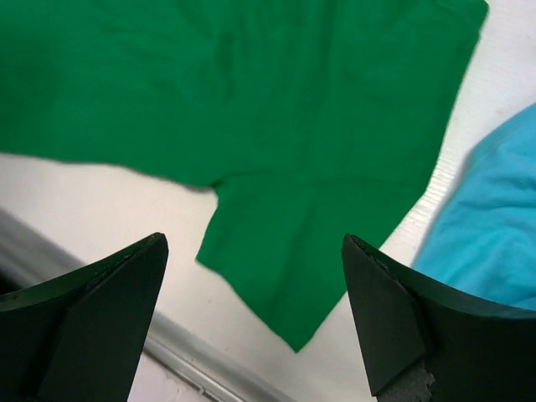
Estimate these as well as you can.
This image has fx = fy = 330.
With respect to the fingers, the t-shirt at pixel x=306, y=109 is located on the right.
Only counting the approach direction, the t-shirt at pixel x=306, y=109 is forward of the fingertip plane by 17.9 cm.
